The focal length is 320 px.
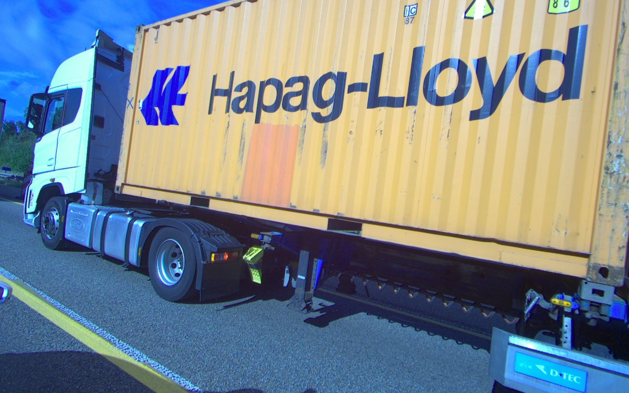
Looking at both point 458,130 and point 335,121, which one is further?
point 335,121

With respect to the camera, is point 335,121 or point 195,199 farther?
point 195,199

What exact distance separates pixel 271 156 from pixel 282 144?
17cm

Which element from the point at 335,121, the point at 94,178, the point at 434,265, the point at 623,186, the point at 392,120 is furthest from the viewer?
the point at 94,178

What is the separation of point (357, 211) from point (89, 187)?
4.87 metres

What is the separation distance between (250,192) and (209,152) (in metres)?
0.92

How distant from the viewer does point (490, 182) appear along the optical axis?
246 cm

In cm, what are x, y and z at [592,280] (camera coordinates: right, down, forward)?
(182, 47, 213)

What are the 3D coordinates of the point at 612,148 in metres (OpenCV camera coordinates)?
(1.96, -0.36, 2.13)

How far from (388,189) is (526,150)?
1052 mm

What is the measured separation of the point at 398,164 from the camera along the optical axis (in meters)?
2.86

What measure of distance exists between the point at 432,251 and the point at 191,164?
10.4 ft

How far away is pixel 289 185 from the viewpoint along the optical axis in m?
3.46

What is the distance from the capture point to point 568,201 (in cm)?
222

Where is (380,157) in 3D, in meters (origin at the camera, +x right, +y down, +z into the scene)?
(0.58, -0.42, 2.92)

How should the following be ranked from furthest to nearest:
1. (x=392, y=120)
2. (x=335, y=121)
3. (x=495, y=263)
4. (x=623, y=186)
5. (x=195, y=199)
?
(x=195, y=199) > (x=335, y=121) > (x=392, y=120) > (x=495, y=263) > (x=623, y=186)

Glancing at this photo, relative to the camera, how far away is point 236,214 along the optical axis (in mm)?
3821

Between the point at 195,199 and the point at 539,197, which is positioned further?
the point at 195,199

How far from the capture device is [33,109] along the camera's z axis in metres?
6.27

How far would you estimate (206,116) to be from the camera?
13.6ft

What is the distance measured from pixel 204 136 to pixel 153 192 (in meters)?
1.24

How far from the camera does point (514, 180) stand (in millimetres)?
2416

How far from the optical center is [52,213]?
6.17 metres
